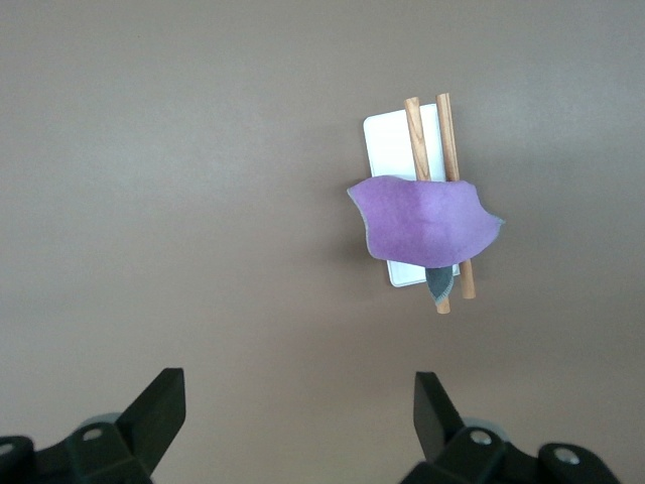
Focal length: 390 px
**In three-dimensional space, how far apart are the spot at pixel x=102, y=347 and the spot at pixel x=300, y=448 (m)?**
0.345

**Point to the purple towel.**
x=423, y=222

